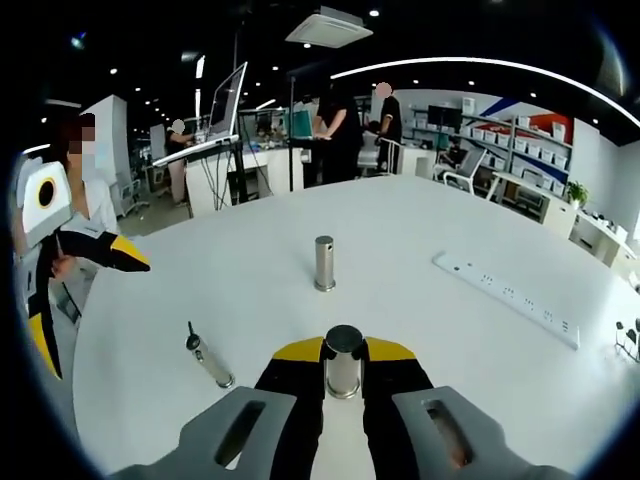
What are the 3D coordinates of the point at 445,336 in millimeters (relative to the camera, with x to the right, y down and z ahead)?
(117, 96, 184)

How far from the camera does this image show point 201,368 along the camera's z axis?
14.4cm

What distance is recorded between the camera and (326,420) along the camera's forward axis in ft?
0.389

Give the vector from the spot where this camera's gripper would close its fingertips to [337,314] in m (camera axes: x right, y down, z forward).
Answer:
(0.001, 0.012, 0.091)

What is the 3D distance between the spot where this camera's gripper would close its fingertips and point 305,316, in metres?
0.095

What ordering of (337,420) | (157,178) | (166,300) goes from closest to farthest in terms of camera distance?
1. (337,420)
2. (166,300)
3. (157,178)

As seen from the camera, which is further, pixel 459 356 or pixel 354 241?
pixel 354 241

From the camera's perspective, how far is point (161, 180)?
3.087 metres

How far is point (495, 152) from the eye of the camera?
136.87 inches

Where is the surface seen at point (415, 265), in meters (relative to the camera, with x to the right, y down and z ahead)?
(0.121, 0.030, 0.295)

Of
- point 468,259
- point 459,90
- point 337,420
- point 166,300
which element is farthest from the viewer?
point 459,90

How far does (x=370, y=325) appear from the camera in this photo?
0.668ft

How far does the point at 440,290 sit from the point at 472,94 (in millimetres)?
5963

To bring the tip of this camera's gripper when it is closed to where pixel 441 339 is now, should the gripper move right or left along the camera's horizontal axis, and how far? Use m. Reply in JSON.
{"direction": "right", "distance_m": 0.107}

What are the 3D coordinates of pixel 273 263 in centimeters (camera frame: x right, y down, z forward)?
(-8.5, 2.7, 29.4)

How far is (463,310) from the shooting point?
214 millimetres

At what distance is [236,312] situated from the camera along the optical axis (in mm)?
210

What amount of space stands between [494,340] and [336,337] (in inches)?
7.79

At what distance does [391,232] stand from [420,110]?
20.129ft

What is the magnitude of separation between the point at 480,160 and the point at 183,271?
2.256 m

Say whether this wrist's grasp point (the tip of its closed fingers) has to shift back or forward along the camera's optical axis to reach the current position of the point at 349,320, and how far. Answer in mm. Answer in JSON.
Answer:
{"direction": "forward", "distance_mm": 85}

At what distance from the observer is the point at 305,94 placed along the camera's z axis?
1521 millimetres

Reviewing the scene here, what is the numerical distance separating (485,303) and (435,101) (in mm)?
6174

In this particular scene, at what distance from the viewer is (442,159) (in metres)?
3.397

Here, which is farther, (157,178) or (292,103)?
(157,178)

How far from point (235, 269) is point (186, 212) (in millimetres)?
2980
